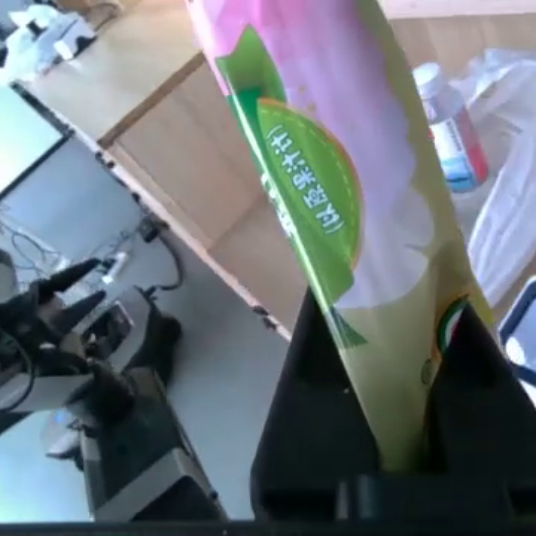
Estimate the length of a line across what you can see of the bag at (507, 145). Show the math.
Actual span ≈ 25.6 cm
Edges: (506, 51), (509, 286)
Span in the image = √((509 − 506)² + (286 − 51)²) = 235 px
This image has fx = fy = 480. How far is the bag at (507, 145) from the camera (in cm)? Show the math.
Distance from the camera = focal length × actual span ÷ span in the image = 480 × 25.6 ÷ 235 = 52.3 cm
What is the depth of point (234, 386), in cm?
169.4
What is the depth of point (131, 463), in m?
0.647
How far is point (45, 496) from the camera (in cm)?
165.0
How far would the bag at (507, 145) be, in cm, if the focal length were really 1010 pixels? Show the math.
Distance from the camera = focal length × actual span ÷ span in the image = 1010 × 25.6 ÷ 235 = 110.0 cm
